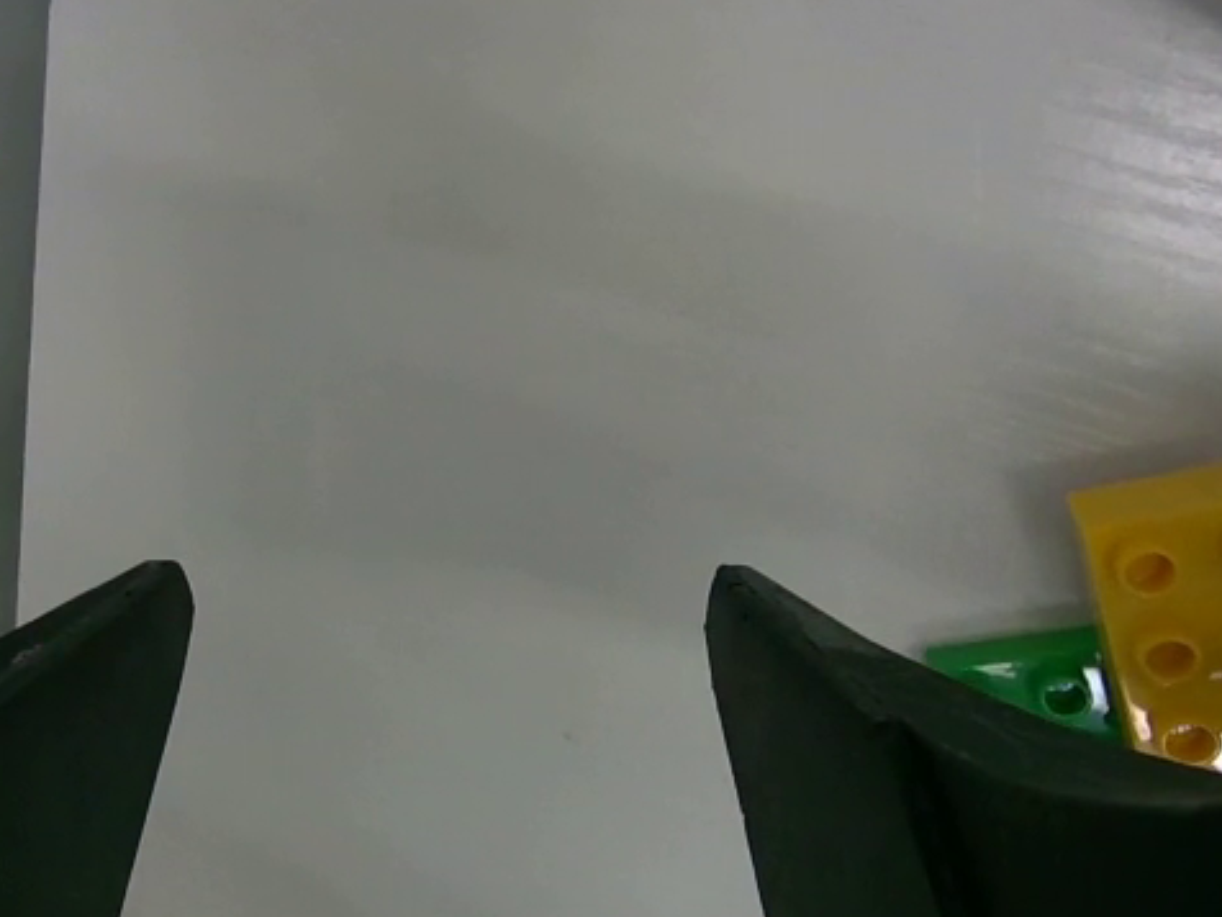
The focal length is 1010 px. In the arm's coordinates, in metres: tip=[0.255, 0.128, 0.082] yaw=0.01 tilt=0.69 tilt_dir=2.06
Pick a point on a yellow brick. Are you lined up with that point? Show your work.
Yellow brick: pixel (1189, 548)
Going straight down, the gripper lands at: (592, 440)
Gap right in the picture ≈ 0.109 m
Gap up in the picture ≈ 0.000 m
Picture right, in the arm's axes = (cos(yaw), sin(yaw)) = (cos(0.01), sin(0.01)) = (1.000, 0.010)
Picture up, in the arm's axes = (-sin(yaw), cos(yaw)) = (-0.010, 1.000)
Move = gap right × picture right + gap up × picture up = 0.109 × (1.000, 0.010) + 0.000 × (-0.010, 1.000) = (0.109, 0.001) m
New position = tip + move = (0.255, 0.128) + (0.109, 0.001) = (0.364, 0.129) m
Distance to move = √(0.109² + 0.001²) = 0.109 m
Lined up (within 0.02 m)? 0.109 ≥ 0.02, so no
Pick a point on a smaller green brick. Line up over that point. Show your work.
Smaller green brick: pixel (1043, 674)
Going straight down, the gripper lands at: (592, 440)
Gap right in the picture ≈ 0.095 m
Gap up in the picture ≈ -0.036 m
Picture right, in the arm's axes = (cos(yaw), sin(yaw)) = (cos(0.01), sin(0.01)) = (1.000, 0.010)
Picture up, in the arm's axes = (-sin(yaw), cos(yaw)) = (-0.010, 1.000)
Move = gap right × picture right + gap up × picture up = 0.095 × (1.000, 0.010) + (-0.036) × (-0.010, 1.000) = (0.095, -0.035) m
New position = tip + move = (0.255, 0.128) + (0.095, -0.035) = (0.350, 0.093) m
Distance to move = √(0.095² + (-0.035)²) = 0.101 m
Lined up before moving (within 0.02 m)? 0.101 ≥ 0.02, so no
